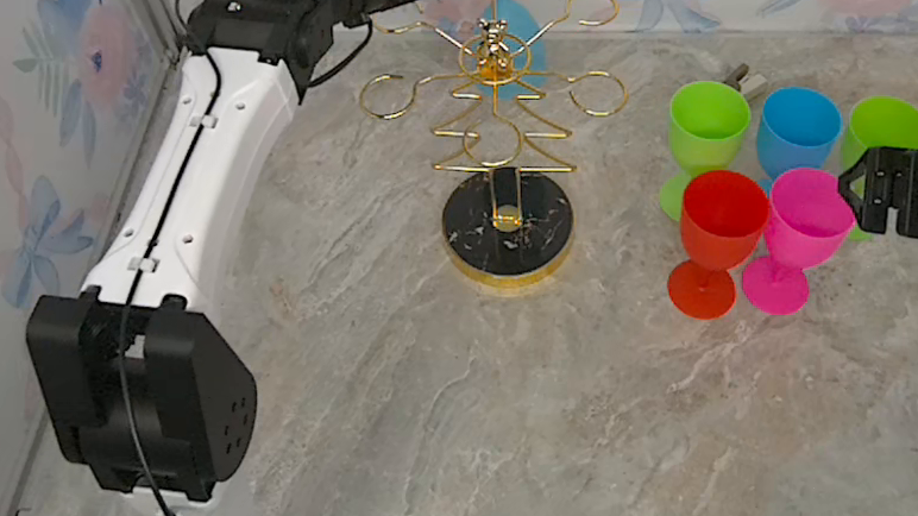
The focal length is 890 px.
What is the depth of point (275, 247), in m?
1.027
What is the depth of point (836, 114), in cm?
93.7
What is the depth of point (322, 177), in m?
1.085
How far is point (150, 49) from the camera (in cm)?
124.4
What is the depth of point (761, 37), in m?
1.248
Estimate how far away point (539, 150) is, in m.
0.914
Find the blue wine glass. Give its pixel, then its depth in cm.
(797, 127), 93.0 cm
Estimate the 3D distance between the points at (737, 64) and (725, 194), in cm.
36.4
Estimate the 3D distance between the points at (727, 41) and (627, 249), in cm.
37.6
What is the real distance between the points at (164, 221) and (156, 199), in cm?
1.8
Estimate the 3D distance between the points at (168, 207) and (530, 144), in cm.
45.3
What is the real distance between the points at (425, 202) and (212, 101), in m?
0.532
